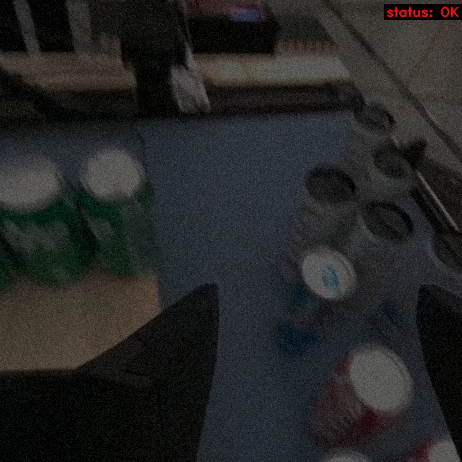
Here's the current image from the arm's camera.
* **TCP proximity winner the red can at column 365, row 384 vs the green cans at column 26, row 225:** the red can
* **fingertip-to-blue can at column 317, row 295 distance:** 26.3 centimetres
